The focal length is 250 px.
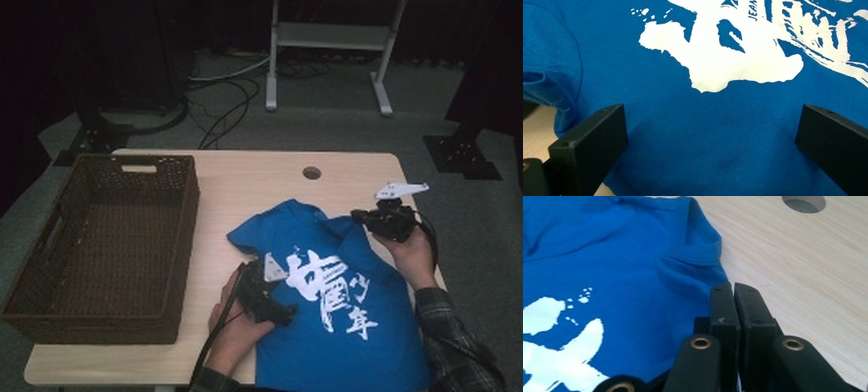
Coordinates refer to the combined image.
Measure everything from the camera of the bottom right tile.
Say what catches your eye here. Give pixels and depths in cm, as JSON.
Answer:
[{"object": "collar", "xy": [694, 233], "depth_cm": 23.6}]

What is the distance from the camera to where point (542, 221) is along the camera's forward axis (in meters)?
0.242

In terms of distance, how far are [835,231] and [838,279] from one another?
0.063m

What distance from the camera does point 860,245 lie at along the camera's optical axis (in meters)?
0.234

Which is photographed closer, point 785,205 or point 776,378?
point 776,378

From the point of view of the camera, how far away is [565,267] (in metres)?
0.219

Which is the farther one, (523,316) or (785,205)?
(785,205)

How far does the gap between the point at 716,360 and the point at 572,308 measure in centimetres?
16.6

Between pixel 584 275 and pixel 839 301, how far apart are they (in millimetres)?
214

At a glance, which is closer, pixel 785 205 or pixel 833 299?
pixel 833 299

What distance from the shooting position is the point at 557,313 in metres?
0.195

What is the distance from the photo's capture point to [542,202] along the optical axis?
0.255 meters

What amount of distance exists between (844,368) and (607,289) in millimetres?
188

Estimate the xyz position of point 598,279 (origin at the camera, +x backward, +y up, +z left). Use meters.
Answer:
(-0.212, 0.013, 0.081)

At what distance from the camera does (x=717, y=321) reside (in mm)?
78

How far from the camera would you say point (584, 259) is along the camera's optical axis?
0.225 metres

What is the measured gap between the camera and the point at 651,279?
0.212 metres

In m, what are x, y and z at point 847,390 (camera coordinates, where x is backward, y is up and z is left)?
(-0.052, -0.020, -0.032)
